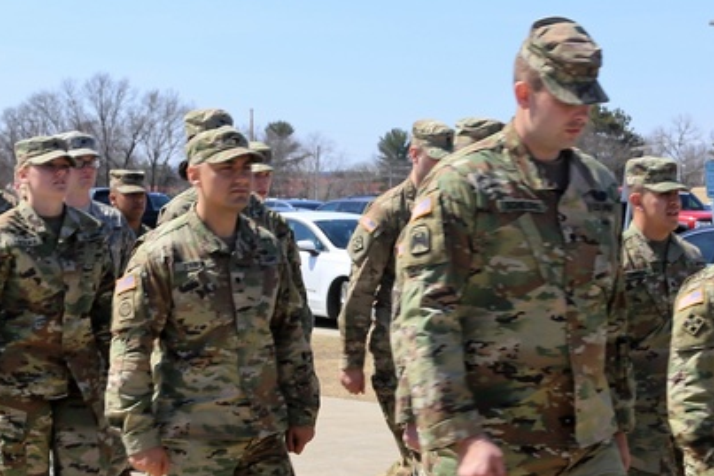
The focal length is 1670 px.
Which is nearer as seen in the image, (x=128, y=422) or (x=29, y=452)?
(x=128, y=422)

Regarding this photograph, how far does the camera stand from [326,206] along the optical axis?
150 ft

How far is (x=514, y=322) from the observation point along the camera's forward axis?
182 inches

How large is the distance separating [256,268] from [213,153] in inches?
17.3

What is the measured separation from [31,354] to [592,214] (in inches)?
122

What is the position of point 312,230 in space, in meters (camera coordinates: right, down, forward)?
(-0.67, -0.10, 25.78)

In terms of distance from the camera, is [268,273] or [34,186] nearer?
[268,273]

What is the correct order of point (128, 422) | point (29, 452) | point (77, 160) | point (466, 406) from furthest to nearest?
point (77, 160), point (29, 452), point (128, 422), point (466, 406)

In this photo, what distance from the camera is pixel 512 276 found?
15.1ft

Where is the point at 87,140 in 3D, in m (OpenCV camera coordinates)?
(-1.30, -0.47, 8.22)

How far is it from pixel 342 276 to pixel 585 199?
779 inches

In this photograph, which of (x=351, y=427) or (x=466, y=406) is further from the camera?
(x=351, y=427)

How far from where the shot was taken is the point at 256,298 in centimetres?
599

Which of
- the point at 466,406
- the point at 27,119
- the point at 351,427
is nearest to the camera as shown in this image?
the point at 466,406

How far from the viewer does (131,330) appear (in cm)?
586

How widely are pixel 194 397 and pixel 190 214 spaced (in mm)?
669

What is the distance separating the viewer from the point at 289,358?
6147 millimetres

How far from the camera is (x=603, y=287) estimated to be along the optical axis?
475 centimetres

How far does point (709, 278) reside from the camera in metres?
5.33

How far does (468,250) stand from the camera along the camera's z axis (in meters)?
4.62

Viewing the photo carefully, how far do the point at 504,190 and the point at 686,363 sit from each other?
95 cm

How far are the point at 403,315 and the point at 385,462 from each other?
24.6 ft

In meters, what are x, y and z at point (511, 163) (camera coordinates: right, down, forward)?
(0.43, -0.21, 4.68)
